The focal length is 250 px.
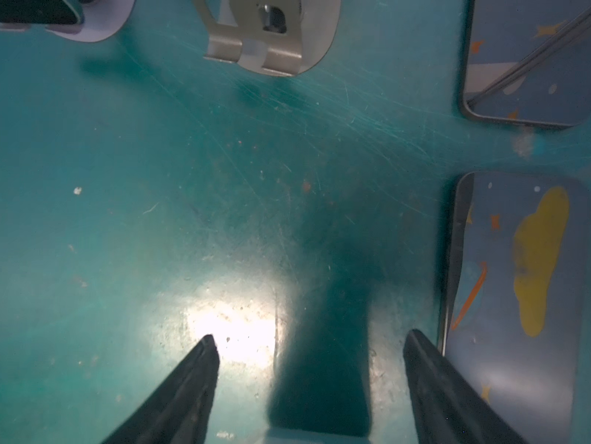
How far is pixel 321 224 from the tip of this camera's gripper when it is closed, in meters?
0.08

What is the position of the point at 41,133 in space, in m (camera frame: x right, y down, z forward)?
(-0.190, -0.062, 0.189)

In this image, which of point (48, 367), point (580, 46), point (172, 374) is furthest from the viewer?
point (48, 367)

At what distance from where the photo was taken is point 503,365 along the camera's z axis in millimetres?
146

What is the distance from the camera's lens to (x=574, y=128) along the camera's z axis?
0.453 feet

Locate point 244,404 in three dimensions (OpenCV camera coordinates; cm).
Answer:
(-3.3, 11.2, 17.3)

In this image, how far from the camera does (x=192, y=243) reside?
17.5 cm

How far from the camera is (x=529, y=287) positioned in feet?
0.46

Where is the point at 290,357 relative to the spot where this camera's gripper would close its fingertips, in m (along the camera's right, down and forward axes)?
(-0.006, 0.038, 0.070)

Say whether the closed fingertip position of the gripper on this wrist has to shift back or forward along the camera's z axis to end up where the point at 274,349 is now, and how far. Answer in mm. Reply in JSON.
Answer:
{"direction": "forward", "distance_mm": 71}

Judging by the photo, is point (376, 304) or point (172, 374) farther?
point (376, 304)

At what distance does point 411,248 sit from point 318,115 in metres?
0.10

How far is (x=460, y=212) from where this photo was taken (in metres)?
0.14

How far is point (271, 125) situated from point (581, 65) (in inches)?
7.39

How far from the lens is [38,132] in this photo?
0.621 feet

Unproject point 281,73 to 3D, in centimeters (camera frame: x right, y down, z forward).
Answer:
(-0.8, -8.2, 14.0)

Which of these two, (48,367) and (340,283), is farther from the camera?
(48,367)

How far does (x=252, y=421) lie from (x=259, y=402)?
0.042 ft

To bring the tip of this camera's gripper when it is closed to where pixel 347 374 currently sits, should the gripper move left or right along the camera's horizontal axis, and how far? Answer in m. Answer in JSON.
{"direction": "right", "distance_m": 0.031}

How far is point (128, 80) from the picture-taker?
17.7 centimetres

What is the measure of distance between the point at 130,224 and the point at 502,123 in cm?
25.3

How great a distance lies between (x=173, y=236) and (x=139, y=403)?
0.11 m

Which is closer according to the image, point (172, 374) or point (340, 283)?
point (172, 374)

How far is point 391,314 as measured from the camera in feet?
0.52

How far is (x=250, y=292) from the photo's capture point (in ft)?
0.56

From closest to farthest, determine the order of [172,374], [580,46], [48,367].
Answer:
[172,374] → [580,46] → [48,367]

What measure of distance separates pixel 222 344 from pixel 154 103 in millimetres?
163
